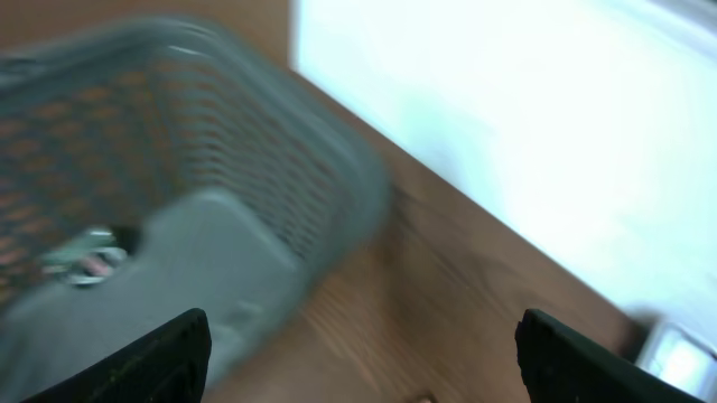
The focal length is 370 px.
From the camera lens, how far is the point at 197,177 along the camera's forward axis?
0.51 m

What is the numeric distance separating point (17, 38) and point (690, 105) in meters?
1.01

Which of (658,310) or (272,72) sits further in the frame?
(658,310)

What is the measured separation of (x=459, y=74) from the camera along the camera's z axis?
0.52 m

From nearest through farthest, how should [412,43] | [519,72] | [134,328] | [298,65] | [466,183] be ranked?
[134,328] < [519,72] < [412,43] < [466,183] < [298,65]

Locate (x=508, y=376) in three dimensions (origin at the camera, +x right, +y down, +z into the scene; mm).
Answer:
(202, 240, 497)

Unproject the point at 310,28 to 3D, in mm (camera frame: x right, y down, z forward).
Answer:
(-90, -310, 646)

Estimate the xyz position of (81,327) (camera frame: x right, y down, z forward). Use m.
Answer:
(-0.320, 0.143, 0.411)

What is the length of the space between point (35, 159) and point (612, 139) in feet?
2.02

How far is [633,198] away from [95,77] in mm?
620

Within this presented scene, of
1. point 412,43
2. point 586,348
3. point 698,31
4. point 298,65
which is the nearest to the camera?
point 586,348

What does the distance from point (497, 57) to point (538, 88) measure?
6.5 centimetres

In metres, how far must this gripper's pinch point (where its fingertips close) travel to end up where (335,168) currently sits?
0.26

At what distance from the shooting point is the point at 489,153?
1.855 feet

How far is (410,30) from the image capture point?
0.52 m

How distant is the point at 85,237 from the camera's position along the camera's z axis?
15.93 inches

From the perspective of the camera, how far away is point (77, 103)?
0.33 meters

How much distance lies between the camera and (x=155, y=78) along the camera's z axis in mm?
373

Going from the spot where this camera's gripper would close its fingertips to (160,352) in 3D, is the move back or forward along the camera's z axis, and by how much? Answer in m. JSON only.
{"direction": "back", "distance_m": 0.017}

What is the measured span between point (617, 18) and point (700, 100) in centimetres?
11.7

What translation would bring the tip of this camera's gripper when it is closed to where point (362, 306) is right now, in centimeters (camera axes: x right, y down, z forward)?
(0.2, 11.3, 41.8)

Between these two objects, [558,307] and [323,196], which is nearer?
[323,196]

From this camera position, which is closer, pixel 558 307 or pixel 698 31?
pixel 698 31

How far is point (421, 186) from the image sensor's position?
647 millimetres

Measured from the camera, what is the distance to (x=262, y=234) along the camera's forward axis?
1.673 ft

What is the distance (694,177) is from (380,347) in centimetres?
42.3

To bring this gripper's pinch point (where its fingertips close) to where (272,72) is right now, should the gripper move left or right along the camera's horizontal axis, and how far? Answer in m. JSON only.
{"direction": "left", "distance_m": 0.085}
